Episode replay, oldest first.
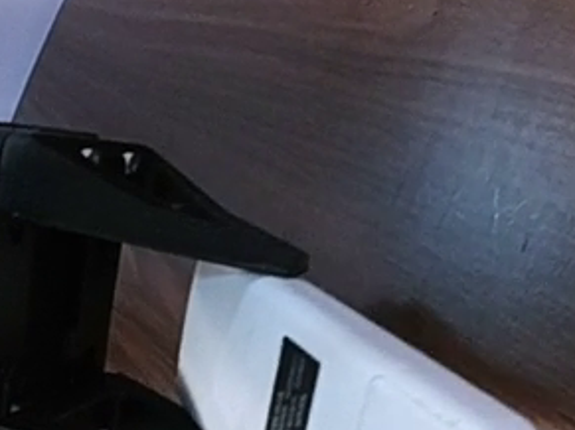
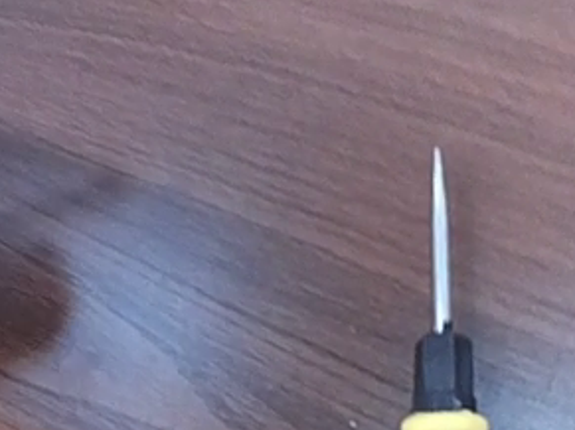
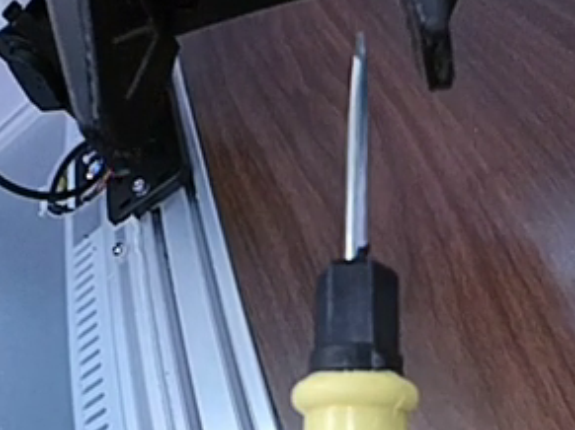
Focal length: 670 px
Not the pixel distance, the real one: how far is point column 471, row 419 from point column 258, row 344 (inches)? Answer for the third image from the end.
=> Straight line: 2.7 inches.
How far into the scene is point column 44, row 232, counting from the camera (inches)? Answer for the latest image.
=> Roughly 20.8 inches from the viewpoint.
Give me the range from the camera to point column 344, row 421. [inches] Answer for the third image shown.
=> Approximately 3.5 inches.
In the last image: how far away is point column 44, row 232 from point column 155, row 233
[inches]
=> Best guess: 5.4 inches.
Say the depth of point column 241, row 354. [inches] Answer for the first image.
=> It's roughly 6.5 inches from the lens.
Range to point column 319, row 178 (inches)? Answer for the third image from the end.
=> The depth is 11.7 inches.
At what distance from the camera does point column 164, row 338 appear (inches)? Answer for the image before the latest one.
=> 6.9 inches or so.
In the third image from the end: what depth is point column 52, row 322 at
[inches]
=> I'd say 7.8 inches.
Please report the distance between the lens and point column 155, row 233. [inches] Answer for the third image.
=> Approximately 17.6 inches.
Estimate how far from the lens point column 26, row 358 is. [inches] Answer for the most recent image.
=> Around 17.4 inches.
